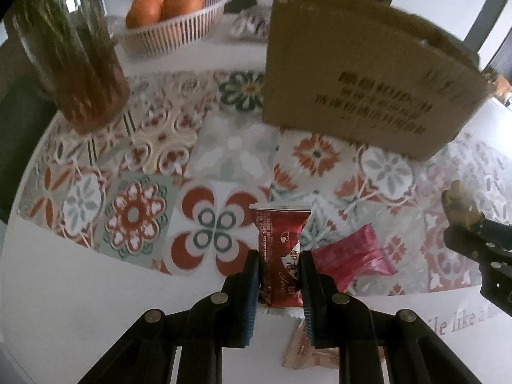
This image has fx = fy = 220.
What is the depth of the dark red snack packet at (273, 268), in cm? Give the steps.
Actual span ≈ 5.4 cm
Endpoints: (270, 307), (279, 207)
Span in the image = sqrt((279 - 270)^2 + (307 - 207)^2) = 100 px
Depth = focal length * actual span / span in the image = 220 * 5.4 / 100 = 11.9 cm
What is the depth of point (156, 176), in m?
0.21
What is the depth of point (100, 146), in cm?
22.1
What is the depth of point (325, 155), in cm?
24.2
